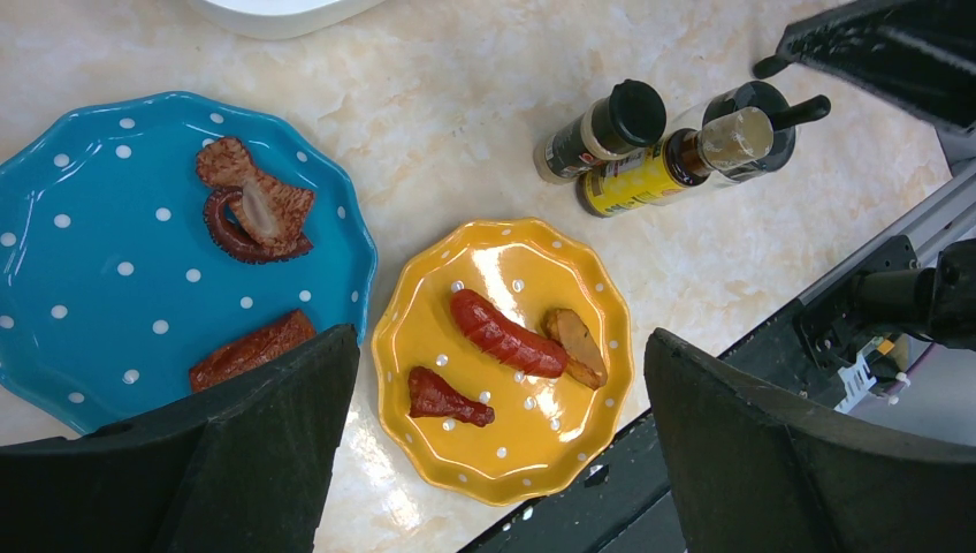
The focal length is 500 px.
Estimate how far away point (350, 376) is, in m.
0.144
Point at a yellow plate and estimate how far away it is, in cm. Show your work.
Pixel: (508, 462)
Opposite edges: (455, 491), (550, 227)
Size in pixels = √((550 - 455)² + (491 - 227)²) = 281 px
Actual size ≈ 19.1 cm
Distance = focal length · actual size / size in pixels = 500 · 19.1 / 281 = 34.0 cm
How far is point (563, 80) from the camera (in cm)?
40.0
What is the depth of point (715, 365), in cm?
10.8
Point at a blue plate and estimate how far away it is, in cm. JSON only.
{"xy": [116, 265], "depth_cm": 27.2}
